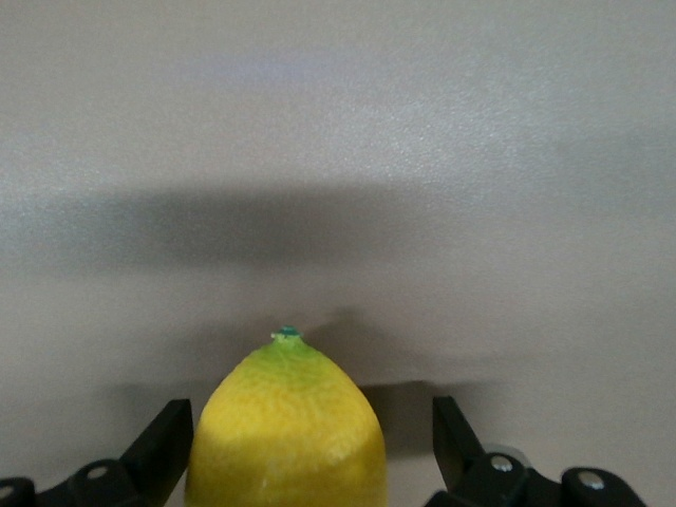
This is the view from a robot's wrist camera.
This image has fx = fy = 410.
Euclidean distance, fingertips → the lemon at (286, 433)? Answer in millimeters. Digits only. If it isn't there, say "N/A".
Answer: 59
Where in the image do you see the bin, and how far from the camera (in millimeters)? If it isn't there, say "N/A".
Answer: N/A
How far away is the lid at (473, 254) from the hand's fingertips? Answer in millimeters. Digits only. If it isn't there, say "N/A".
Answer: N/A
